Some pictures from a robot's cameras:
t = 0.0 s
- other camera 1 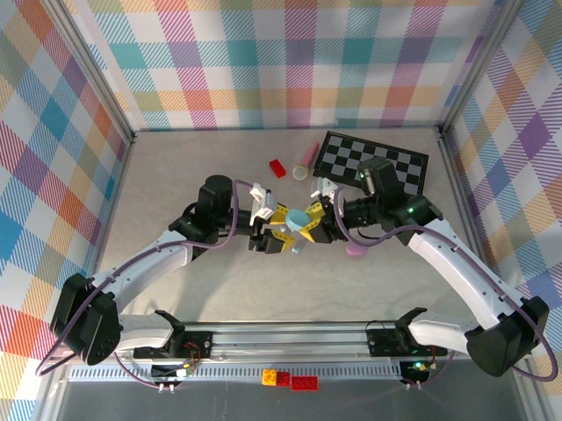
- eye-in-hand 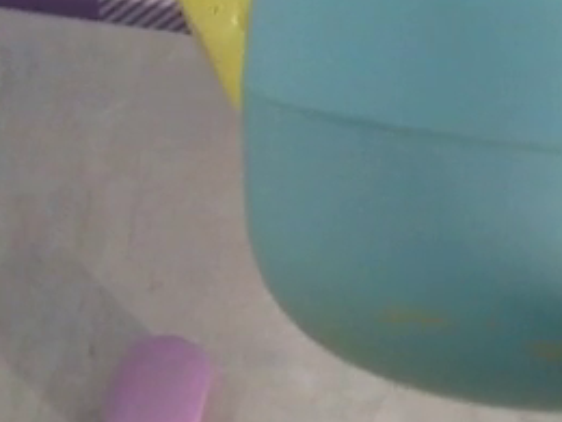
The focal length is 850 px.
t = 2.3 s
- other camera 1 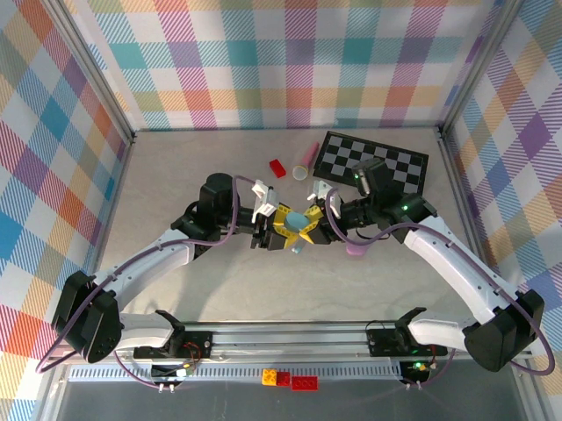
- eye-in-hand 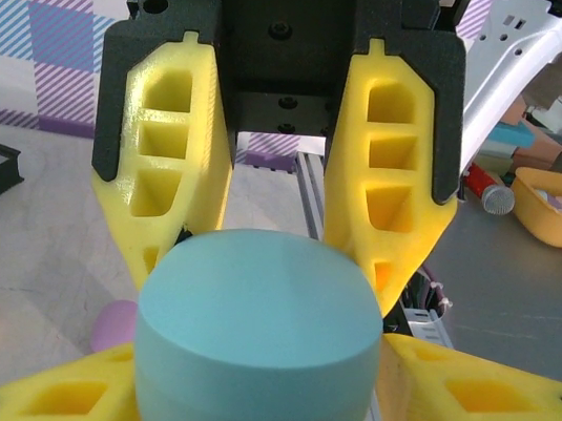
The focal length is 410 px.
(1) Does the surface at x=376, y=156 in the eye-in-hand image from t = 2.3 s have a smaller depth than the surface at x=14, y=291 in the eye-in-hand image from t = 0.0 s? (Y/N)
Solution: Y
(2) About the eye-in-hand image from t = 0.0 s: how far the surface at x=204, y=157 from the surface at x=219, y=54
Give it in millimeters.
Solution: ~465 millimeters
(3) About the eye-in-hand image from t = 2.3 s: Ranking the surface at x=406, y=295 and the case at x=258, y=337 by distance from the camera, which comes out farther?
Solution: The surface at x=406, y=295
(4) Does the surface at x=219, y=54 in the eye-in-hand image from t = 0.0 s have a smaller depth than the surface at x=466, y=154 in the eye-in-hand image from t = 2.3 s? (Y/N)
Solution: Y
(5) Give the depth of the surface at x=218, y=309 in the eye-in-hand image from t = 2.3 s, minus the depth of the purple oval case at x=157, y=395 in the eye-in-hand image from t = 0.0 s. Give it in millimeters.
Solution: -314 millimeters
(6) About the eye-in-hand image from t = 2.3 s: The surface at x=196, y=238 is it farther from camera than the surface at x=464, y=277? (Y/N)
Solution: N
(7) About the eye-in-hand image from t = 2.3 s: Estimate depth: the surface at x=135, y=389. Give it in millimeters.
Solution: ~68 millimeters
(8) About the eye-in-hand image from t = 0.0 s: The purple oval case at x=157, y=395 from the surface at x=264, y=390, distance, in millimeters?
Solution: ~58 millimeters
